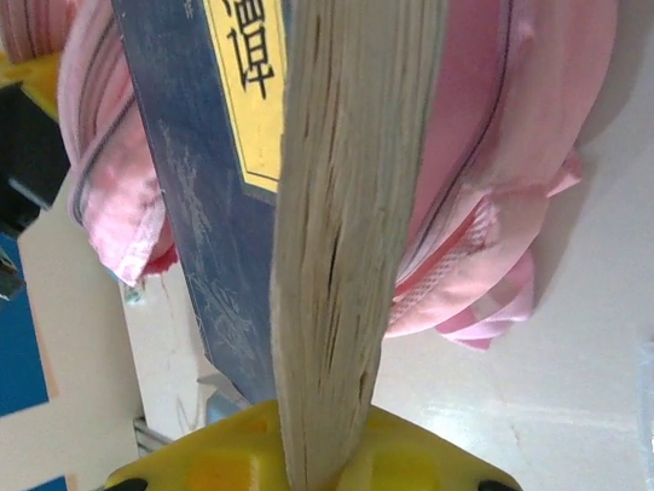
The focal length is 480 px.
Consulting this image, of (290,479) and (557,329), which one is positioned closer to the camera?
(290,479)

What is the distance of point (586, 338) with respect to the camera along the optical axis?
0.25m

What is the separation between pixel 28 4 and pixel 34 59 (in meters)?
0.02

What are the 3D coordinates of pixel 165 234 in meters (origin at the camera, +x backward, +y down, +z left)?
(-0.193, -0.005, 0.067)

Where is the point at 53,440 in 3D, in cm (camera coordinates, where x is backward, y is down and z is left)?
(-74.6, 32.1, 44.9)

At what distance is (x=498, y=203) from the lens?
21.1 cm

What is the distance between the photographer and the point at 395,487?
0.234ft

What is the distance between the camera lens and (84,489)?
0.77 meters

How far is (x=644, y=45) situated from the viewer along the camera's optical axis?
0.21 m

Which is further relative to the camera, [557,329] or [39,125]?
[557,329]

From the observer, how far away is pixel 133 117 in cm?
16.8

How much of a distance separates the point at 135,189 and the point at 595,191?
0.695ft

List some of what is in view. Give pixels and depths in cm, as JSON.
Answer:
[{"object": "book", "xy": [180, 146], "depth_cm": 12.5}]

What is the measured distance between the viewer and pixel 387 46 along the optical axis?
5.4cm

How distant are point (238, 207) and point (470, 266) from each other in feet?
0.48

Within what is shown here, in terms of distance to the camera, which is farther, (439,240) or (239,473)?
(439,240)

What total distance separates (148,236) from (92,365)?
2.385 feet

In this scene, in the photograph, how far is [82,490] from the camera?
767mm
